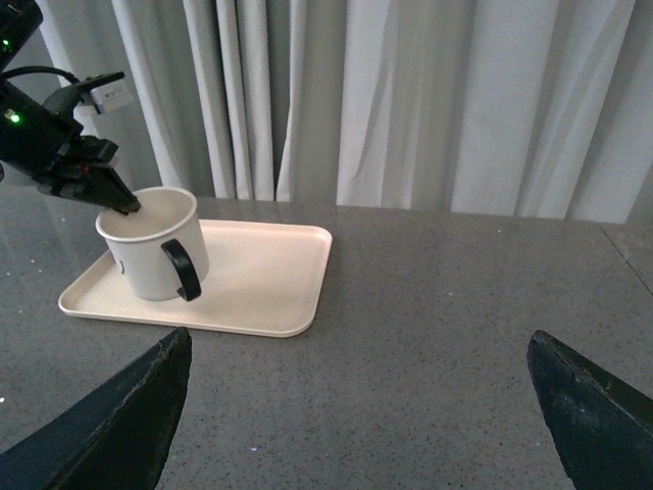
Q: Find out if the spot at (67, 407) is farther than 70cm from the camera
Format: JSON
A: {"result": false}
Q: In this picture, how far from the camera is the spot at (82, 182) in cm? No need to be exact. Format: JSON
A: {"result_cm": 36}
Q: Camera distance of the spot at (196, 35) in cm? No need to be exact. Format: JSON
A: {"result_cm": 57}
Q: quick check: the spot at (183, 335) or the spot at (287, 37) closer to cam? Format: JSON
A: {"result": "spot at (183, 335)"}
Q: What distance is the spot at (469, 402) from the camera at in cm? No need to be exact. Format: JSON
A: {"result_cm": 36}
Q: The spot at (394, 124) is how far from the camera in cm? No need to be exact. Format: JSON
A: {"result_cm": 59}
